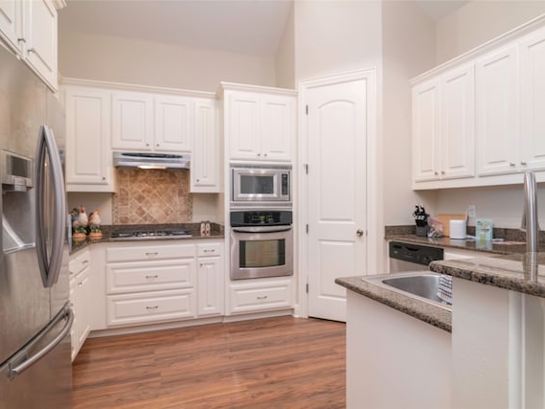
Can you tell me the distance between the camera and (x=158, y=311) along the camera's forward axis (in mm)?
3070

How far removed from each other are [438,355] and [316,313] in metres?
2.57

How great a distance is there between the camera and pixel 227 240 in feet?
10.8

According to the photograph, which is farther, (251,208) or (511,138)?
(251,208)

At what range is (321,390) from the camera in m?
2.11

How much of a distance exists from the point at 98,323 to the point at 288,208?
6.95ft

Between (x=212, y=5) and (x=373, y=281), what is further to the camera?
(x=212, y=5)

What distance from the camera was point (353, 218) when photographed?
10.6 feet

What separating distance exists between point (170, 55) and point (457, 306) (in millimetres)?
4081

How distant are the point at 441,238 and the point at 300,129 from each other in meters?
1.75

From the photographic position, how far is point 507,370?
2.12ft

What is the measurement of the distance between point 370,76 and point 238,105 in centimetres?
135

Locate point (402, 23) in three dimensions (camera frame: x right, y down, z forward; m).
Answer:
(1.30, -1.81, 3.23)

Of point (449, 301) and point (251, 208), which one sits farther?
point (251, 208)

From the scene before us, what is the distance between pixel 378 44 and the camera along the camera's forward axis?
3.15 m

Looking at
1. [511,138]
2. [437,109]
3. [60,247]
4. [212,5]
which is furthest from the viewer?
[212,5]

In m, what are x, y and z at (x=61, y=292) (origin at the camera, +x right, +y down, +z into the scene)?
(-1.02, 0.43, 1.55)

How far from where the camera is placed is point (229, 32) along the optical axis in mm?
3865

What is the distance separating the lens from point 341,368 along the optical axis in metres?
2.38

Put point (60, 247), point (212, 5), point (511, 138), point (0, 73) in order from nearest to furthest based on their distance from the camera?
point (0, 73) < point (60, 247) < point (511, 138) < point (212, 5)

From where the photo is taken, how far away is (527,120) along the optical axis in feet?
7.58

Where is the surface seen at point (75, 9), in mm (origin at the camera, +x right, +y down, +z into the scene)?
(-2073, -2052, 3363)

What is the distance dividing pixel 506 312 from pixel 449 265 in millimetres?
146
